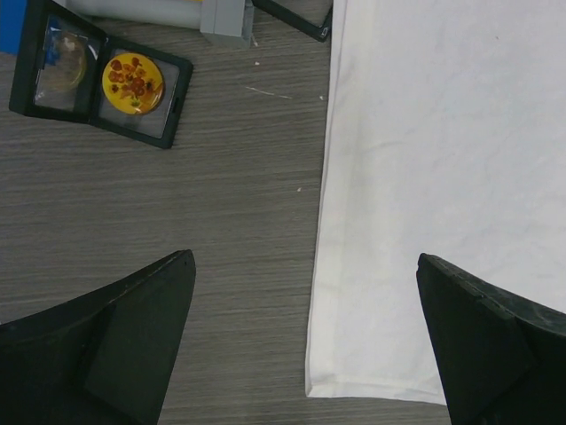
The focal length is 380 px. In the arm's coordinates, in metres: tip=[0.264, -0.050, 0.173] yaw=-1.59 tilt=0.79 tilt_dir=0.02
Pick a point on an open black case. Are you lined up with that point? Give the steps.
Open black case: pixel (165, 115)
Where the gripper would land if lowered straight down: (313, 218)
Error right in the picture ≈ -0.115 m
Error up in the picture ≈ 0.080 m
Picture right, in the arm's axes = (cos(yaw), sin(yaw)) = (cos(-1.59), sin(-1.59)) = (-0.019, -1.000)
Picture up, in the arm's axes = (-sin(yaw), cos(yaw)) = (1.000, -0.019)
Move = error right * picture right + error up * picture up = -0.115 * (-0.019, -1.000) + 0.080 * (1.000, -0.019) = (0.082, 0.113) m
Goal = tip + move = (0.264, -0.050) + (0.082, 0.113) = (0.346, 0.063) m
Length of the move = sqrt(0.082^2 + 0.113^2) = 0.140 m
Lined up (within 0.02 m)? 0.140 >= 0.02, so no
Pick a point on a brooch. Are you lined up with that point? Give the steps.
Brooch: pixel (133, 83)
Where the gripper would land if lowered straight down: (313, 218)
Error right in the picture ≈ -0.133 m
Error up in the picture ≈ 0.101 m
Picture right, in the arm's axes = (cos(yaw), sin(yaw)) = (cos(-1.59), sin(-1.59)) = (-0.019, -1.000)
Picture up, in the arm's axes = (-sin(yaw), cos(yaw)) = (1.000, -0.019)
Move = error right * picture right + error up * picture up = -0.133 * (-0.019, -1.000) + 0.101 * (1.000, -0.019) = (0.104, 0.131) m
Goal = tip + move = (0.264, -0.050) + (0.104, 0.131) = (0.368, 0.081) m
Length of the move = sqrt(0.104^2 + 0.131^2) = 0.167 m
Lined up (within 0.02 m)? 0.167 >= 0.02, so no
